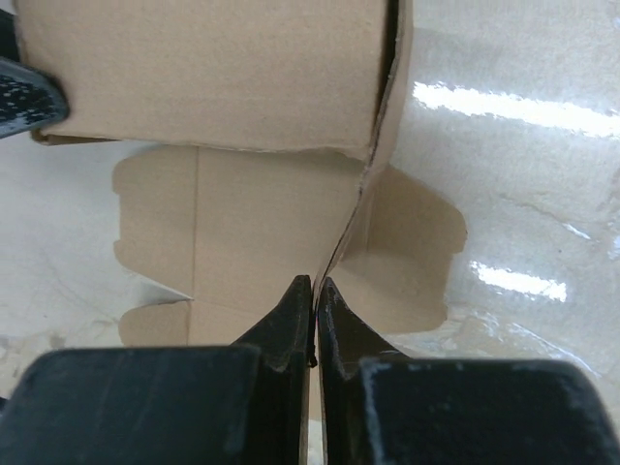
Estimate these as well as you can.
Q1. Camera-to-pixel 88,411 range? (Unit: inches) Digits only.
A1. 1.2

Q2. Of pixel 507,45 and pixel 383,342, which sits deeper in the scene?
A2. pixel 507,45

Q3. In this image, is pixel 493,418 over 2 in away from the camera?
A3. no

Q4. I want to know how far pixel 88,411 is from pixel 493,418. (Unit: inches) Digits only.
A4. 1.3

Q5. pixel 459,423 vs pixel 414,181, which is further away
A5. pixel 414,181

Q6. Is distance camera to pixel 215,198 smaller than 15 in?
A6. yes

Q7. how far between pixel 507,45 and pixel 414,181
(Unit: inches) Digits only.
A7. 2.8

